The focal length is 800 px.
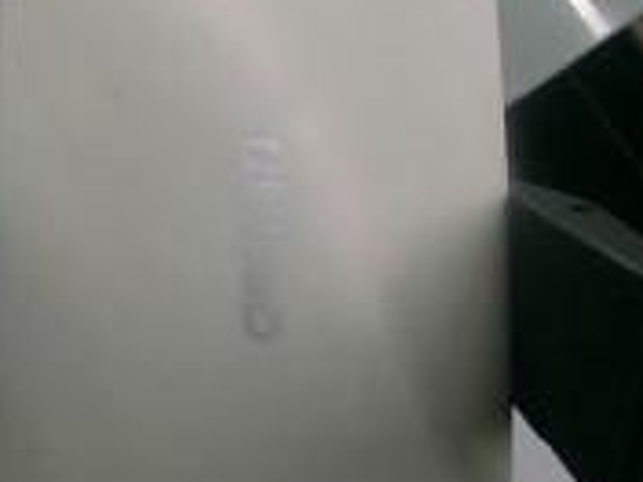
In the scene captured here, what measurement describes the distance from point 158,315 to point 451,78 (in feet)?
0.139

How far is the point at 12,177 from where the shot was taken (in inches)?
3.28

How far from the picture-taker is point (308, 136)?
0.088m

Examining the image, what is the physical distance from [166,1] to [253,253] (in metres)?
0.030

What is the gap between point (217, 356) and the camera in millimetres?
87

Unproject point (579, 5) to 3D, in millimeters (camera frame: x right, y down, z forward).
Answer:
(44, -41, 147)

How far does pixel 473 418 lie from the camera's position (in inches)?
3.71

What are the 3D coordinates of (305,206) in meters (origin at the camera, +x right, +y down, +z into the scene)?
(-0.002, -0.004, 0.088)

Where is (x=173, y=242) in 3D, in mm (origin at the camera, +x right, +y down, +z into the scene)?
(-16, 0, 86)

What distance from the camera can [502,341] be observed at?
0.315 ft

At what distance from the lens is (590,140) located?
1.504 meters

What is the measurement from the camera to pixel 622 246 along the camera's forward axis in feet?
0.282

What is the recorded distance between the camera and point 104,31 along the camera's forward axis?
85mm

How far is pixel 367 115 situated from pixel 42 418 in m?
0.050

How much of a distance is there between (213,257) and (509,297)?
0.114ft

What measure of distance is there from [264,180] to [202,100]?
0.037ft

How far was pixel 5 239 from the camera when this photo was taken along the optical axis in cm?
8.4
